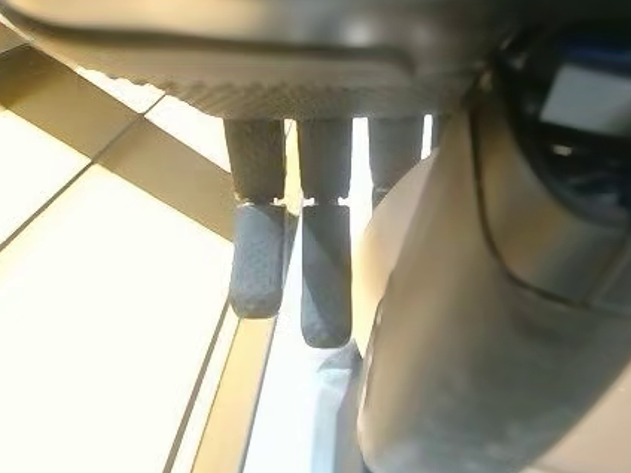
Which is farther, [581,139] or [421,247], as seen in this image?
[421,247]

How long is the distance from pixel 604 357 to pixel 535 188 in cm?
2.9

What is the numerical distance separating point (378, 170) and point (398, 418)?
0.070 meters

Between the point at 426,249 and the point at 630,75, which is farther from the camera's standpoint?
the point at 426,249

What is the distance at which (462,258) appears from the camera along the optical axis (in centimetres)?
6.1

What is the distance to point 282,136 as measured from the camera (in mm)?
124

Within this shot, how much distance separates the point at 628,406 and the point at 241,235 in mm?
157

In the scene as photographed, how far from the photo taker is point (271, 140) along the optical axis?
124 millimetres

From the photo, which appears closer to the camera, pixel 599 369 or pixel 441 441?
pixel 599 369

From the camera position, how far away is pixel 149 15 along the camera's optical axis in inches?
2.07

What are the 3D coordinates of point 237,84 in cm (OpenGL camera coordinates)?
(-1.1, 2.2, -6.7)

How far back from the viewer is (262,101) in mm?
75

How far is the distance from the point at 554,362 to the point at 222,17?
6.1 cm

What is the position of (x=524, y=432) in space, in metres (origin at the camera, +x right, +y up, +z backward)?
(0.036, -0.033, -0.074)

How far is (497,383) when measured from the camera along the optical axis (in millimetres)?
69

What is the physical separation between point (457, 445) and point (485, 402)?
1.7 cm

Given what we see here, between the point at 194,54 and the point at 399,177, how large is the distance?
8.8 cm

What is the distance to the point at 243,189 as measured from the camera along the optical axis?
0.457 ft

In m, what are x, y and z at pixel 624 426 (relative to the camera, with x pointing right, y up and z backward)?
(0.121, -0.075, -0.167)

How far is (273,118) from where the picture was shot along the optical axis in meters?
0.087

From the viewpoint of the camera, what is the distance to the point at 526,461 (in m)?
0.083
